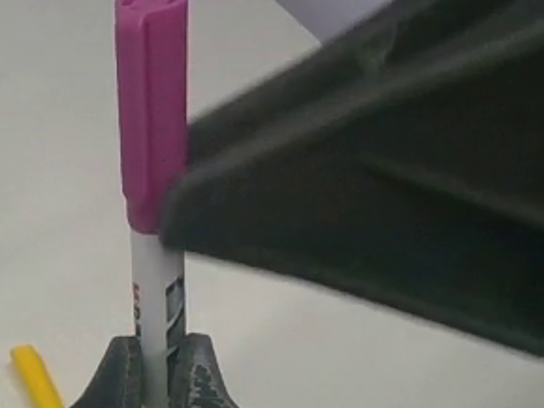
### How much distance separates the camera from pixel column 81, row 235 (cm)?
approximately 41.4 centimetres

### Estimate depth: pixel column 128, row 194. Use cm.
approximately 12.5 centimetres

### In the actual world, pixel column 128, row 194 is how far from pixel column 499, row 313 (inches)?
approximately 2.9 inches

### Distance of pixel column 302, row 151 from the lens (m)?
approximately 0.123 metres

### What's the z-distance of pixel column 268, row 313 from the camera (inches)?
approximately 17.5 inches

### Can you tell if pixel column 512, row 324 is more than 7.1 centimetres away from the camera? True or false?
true

